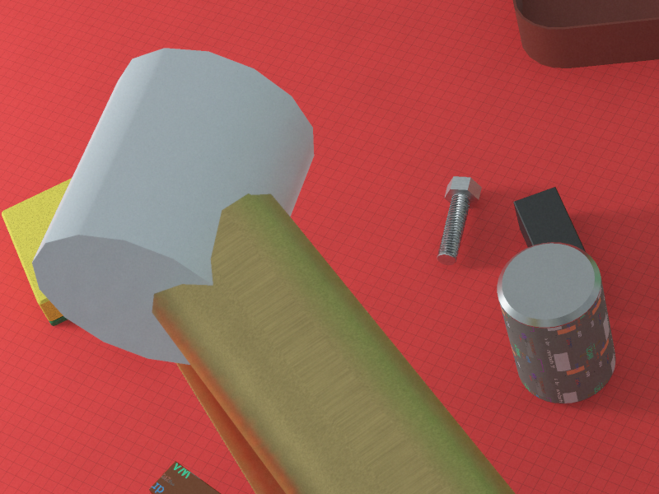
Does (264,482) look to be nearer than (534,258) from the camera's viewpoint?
Yes

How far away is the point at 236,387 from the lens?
86.8 centimetres

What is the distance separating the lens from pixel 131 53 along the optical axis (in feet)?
5.615

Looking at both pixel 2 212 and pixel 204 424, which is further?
pixel 2 212

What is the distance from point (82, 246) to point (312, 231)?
0.661m

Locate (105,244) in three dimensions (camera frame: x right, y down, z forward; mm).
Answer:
(-106, -1, 878)

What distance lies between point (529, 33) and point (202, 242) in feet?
2.449

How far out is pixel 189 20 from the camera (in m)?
1.721

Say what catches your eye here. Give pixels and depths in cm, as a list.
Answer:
- can [557, 322]: 130.1 cm

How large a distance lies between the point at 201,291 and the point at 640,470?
1.827ft

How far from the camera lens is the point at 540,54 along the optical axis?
1.582 metres

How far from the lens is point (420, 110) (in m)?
1.591

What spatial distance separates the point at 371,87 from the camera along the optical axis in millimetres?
1620

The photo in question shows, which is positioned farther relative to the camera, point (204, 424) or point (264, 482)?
point (204, 424)

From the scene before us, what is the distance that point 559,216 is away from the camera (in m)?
1.444

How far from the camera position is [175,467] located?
1.321m

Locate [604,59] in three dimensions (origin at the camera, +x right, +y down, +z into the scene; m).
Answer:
(0.231, -0.158, 1.571)

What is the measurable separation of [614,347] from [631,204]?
146mm
